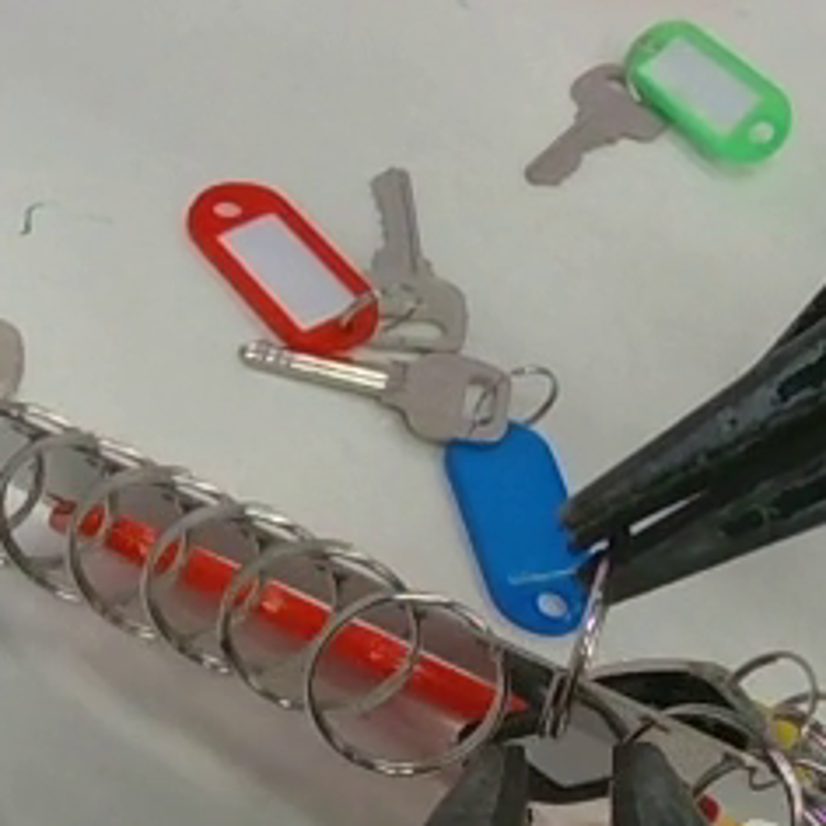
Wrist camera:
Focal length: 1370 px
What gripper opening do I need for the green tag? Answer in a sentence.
It measures about 2.3 cm.
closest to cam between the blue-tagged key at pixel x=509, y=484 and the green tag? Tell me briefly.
The blue-tagged key, I think.
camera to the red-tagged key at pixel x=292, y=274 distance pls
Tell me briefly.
About 27.5 cm.
